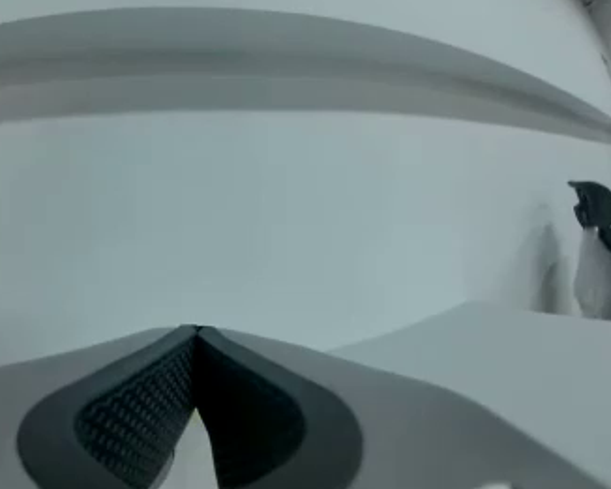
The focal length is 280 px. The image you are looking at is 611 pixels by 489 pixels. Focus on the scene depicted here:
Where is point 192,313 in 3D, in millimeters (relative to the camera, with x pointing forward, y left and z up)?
(565, 229, -154)

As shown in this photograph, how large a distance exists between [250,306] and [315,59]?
649mm

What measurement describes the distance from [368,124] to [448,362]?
592 millimetres

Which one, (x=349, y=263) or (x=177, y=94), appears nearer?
(x=177, y=94)

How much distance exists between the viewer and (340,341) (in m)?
0.718

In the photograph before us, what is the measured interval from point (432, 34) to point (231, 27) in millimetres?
544

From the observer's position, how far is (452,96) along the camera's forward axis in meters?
0.909

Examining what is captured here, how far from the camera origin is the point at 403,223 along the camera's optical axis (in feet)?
2.607

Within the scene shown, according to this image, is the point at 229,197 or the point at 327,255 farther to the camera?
the point at 327,255

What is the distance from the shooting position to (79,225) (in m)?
0.454

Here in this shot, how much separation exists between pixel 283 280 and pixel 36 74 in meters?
0.770

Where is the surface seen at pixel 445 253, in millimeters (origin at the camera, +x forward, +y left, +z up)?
(869, -416, -36)

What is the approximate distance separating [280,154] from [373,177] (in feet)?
0.866

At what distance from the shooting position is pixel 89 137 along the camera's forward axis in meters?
0.448

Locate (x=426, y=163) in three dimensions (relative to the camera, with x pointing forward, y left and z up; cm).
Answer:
(83.5, -36.6, 22.3)

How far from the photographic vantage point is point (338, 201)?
704 mm

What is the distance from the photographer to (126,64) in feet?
1.535

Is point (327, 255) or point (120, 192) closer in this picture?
point (120, 192)

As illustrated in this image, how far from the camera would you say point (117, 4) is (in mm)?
317

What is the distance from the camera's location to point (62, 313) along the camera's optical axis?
0.448m

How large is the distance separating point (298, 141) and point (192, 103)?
0.886 ft
